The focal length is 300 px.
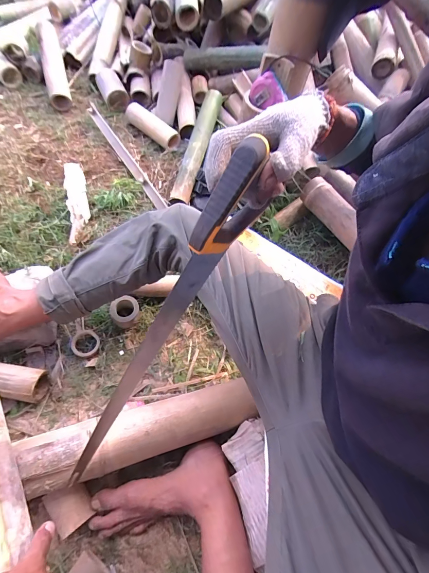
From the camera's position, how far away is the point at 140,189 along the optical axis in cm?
91.1

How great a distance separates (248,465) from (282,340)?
22.6 centimetres

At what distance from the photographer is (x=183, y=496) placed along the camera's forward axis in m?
0.505

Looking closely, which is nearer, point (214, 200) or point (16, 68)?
point (214, 200)

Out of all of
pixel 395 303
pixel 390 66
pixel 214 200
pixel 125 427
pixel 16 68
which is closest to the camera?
pixel 395 303

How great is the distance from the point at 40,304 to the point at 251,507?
1.711 ft

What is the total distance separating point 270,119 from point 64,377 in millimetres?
653

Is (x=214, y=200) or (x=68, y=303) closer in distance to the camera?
(x=214, y=200)

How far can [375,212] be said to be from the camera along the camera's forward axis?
0.657 ft

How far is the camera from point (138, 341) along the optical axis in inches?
29.20

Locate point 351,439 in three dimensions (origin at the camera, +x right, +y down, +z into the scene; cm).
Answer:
(13.7, 15.2, 30.2)

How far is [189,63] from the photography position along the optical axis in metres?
1.041

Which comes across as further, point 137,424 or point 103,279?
point 103,279

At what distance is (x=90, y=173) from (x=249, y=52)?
652 mm

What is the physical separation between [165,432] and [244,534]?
7.52 inches

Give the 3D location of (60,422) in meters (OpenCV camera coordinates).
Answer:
(-0.317, 0.281, 0.625)

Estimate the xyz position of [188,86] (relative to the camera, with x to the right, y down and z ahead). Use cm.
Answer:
(-9.2, -69.2, 105.3)

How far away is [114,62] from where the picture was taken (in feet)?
3.668

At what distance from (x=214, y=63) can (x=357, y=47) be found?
477 mm

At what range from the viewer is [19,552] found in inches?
14.21

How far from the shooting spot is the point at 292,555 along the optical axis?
1.119 feet

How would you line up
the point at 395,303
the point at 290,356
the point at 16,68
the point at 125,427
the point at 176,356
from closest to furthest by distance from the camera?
the point at 395,303
the point at 290,356
the point at 125,427
the point at 176,356
the point at 16,68

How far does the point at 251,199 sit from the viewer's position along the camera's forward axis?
341 mm
